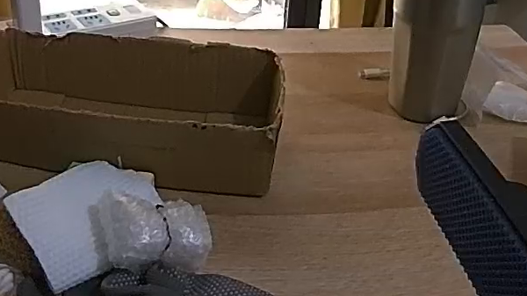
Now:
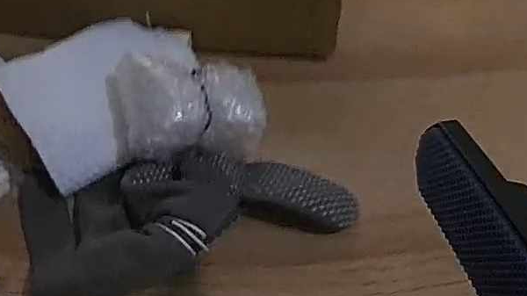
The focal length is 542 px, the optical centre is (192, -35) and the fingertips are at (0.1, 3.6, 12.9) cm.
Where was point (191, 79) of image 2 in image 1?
[155, 212]
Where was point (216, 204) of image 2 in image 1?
out of view
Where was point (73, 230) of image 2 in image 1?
out of view
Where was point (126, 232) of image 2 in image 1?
out of view
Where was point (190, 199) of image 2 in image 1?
out of view
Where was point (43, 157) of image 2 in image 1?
[41, 264]
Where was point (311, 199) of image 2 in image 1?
out of view
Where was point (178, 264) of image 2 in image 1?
out of view
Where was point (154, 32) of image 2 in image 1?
[125, 172]
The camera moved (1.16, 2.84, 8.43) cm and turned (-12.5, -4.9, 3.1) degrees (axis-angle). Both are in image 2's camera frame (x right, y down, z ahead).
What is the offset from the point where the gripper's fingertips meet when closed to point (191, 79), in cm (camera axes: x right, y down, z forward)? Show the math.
In image 1: (155, 212)
Lens distortion: too large to triangulate
Depth by eye: about 24.2 cm
Right of the camera = (x - centre x) * depth / focal length = (191 - 192) * 24.2 / 542 = 0.0 cm
Down from the camera = (y - centre y) * depth / focal length = (79 - (-35)) * 24.2 / 542 = 5.1 cm
Offset = (right, down, depth) - fingertips = (0.0, 5.1, 24.2) - (0.1, 3.6, 12.9) = (-0.1, 1.5, 11.3) cm
Between the fingers? no
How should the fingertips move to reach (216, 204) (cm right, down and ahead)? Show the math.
In image 1: out of view, so can't triangulate
Depth by eye: about 20.5 cm
Right of the camera: about 1.0 cm
Down from the camera: about 9.7 cm
Offset = (right, down, depth) - fingertips = (1.0, 9.7, 20.5) - (0.1, 3.6, 12.9) = (0.9, 6.1, 7.6) cm
Between the fingers? no
